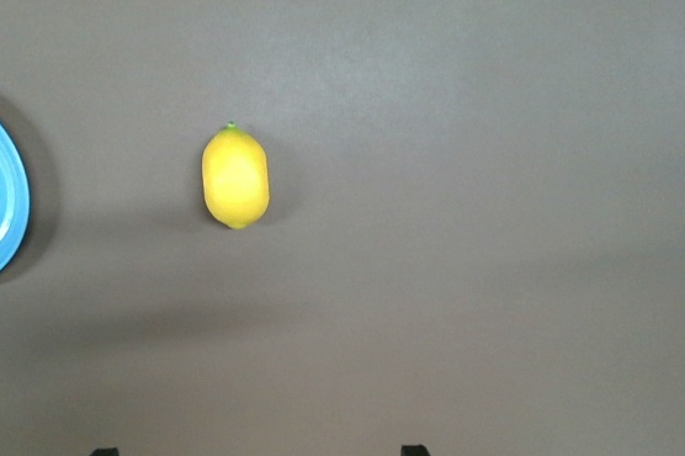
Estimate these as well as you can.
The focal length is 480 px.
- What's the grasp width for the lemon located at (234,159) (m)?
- Around 0.056 m
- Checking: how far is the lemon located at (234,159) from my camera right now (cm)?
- Around 39.8 cm
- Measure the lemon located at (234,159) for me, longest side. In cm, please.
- Around 9.4 cm
